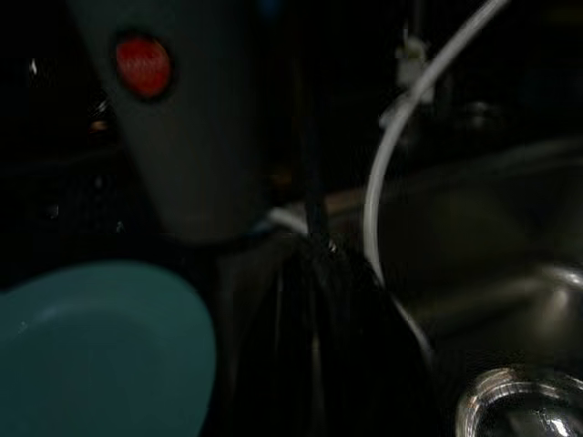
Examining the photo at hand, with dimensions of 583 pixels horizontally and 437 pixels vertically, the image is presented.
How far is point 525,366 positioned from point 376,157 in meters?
0.32

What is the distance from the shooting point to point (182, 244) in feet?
1.05

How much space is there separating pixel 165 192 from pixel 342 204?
17.1 centimetres

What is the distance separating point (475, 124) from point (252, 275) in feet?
1.10

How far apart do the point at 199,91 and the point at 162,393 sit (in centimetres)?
18.4

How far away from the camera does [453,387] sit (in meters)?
0.41

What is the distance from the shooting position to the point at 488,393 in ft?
1.32

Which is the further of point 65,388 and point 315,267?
point 65,388

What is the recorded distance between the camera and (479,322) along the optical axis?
18.49 inches

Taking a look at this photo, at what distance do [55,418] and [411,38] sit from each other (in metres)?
0.40

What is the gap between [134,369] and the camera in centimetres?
21.0

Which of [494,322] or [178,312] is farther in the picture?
[494,322]

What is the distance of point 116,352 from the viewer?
8.80 inches

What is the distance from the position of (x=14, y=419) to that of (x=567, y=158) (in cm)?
55.5

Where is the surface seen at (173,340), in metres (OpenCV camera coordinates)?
(-0.072, 0.072, 0.217)

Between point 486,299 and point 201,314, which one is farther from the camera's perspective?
point 486,299

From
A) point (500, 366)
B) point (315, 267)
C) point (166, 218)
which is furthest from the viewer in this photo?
point (500, 366)

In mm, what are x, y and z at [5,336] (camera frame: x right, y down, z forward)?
(-193, 79, 242)

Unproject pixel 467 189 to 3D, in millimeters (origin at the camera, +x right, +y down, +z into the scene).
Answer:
(186, -30, 401)

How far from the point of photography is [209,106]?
255 millimetres

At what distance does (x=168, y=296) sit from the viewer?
0.789 feet

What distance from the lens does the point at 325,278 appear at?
0.08 meters

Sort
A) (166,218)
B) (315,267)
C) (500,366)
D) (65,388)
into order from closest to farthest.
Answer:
1. (315,267)
2. (65,388)
3. (166,218)
4. (500,366)
